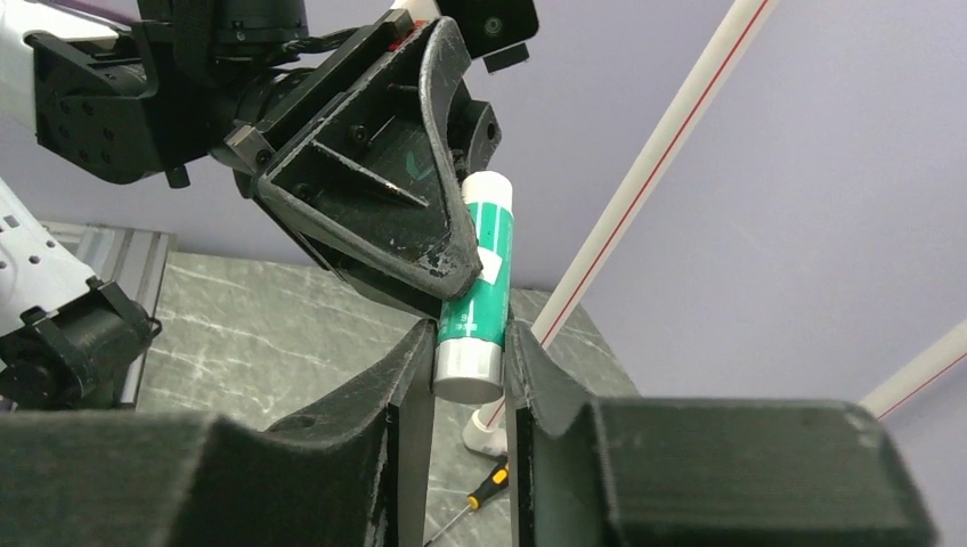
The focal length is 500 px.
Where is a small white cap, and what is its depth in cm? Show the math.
Location: (488, 188)
Opposite edges: (463, 184), (513, 193)
Span in the image = sqrt((513 - 463)^2 + (193 - 184)^2) = 51 px
True span ≈ 1.7 cm
Depth = focal length * true span / span in the image = 500 * 1.7 / 51 = 16.7 cm
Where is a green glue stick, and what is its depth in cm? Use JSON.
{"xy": [468, 376], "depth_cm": 12.5}
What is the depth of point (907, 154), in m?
0.563
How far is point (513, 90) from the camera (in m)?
0.706
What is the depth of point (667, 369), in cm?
81.1
